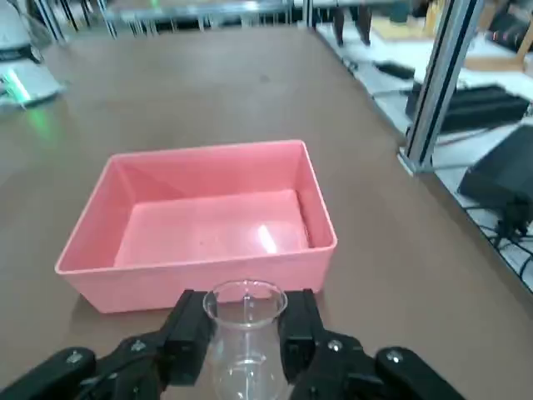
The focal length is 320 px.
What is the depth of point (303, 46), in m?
1.28
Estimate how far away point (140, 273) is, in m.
0.36
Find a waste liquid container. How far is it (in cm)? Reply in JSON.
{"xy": [204, 221], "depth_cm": 54.8}
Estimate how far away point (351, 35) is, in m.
1.37
